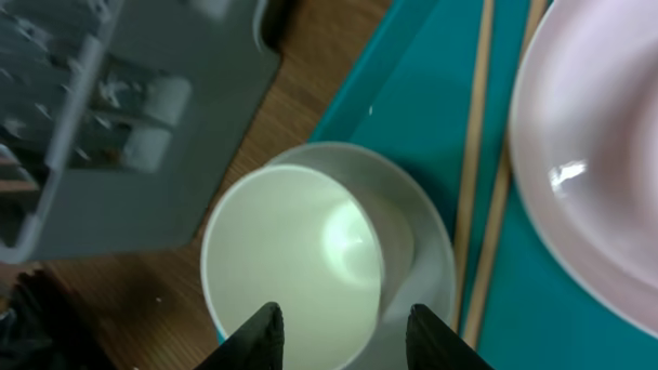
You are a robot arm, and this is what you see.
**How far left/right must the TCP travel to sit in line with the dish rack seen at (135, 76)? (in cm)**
10.3 centimetres to the left

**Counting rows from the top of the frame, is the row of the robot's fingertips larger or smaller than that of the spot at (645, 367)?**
smaller

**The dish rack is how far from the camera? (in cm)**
17.1 centimetres

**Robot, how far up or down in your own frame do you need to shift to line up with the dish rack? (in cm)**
5.2 centimetres up

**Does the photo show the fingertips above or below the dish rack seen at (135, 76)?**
below

